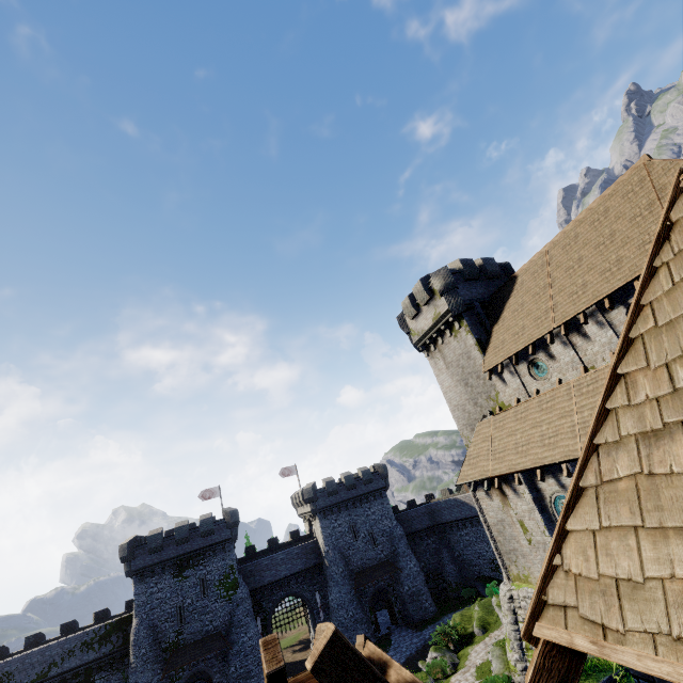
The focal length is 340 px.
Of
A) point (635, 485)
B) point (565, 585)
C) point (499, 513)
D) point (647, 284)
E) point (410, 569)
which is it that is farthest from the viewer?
point (410, 569)

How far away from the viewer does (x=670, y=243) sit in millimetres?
3090

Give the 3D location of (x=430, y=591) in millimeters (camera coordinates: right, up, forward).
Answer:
(11334, -31832, 43438)

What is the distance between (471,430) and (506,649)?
41.2 ft

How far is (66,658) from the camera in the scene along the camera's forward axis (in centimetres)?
3262

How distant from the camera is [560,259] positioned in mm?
19547

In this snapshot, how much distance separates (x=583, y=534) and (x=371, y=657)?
82.4 inches

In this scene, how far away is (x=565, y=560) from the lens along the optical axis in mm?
2865

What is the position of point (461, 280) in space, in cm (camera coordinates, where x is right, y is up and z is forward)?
(909, 465, 2586)

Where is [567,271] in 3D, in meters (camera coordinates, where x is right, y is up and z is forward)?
(12.31, 3.81, 18.62)

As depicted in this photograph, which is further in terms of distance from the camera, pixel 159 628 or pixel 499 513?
pixel 159 628

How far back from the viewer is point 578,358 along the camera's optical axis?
56.9 ft

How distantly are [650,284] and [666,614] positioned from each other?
100 inches

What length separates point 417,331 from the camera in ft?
95.7

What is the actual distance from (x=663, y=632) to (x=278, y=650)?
8.59 ft

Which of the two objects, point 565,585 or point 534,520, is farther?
point 534,520

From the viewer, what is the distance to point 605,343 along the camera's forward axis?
16.1 m

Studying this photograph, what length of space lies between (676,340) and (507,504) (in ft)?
65.9

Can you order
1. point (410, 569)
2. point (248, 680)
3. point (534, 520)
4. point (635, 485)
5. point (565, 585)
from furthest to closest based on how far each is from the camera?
1. point (410, 569)
2. point (248, 680)
3. point (534, 520)
4. point (565, 585)
5. point (635, 485)

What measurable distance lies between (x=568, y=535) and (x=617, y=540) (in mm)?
444

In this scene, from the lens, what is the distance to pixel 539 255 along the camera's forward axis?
21781 mm

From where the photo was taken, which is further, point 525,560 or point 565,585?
point 525,560

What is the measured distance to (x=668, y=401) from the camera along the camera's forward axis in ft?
8.50
